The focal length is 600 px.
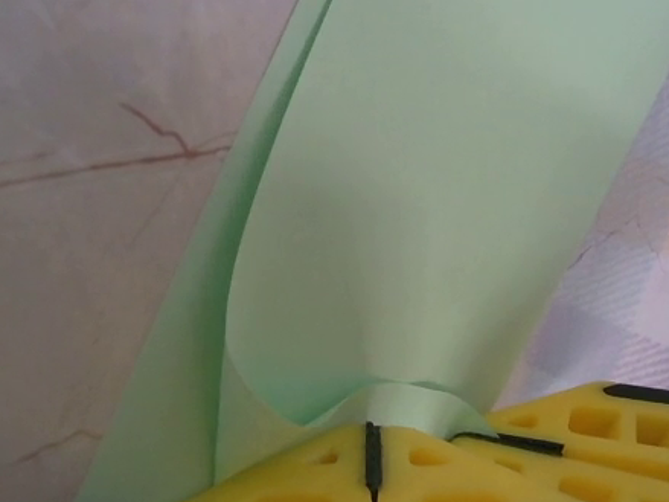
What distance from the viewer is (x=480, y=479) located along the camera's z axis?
72mm

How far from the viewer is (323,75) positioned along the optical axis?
0.063 meters

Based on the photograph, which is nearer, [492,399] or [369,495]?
[369,495]

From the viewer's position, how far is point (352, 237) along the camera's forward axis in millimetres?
78

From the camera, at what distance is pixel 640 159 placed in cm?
16.6

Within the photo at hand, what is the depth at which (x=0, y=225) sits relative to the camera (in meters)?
0.045

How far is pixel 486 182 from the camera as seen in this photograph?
3.91 inches

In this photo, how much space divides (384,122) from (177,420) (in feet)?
0.138

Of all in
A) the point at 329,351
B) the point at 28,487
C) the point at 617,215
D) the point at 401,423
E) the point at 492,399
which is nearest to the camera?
the point at 28,487

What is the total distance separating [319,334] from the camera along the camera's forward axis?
0.263 feet

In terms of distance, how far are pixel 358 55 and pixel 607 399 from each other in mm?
100

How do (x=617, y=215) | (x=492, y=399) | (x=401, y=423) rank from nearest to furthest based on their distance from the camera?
(x=401, y=423) < (x=492, y=399) < (x=617, y=215)

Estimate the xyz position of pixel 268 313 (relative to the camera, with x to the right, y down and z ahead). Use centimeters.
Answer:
(-0.8, 0.7, 7.1)

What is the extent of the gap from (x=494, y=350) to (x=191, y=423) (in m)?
0.078

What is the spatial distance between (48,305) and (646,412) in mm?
119

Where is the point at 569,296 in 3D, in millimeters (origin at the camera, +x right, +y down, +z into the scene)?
(63, 12, 158)

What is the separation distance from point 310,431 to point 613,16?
95 millimetres

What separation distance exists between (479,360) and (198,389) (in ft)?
0.239

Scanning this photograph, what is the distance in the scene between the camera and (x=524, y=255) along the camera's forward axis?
0.396ft

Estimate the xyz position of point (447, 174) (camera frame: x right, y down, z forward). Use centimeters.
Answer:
(1.7, -1.2, 9.0)

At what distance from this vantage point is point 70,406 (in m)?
0.055

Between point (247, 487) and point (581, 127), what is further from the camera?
point (581, 127)

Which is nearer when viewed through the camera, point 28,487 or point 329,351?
point 28,487
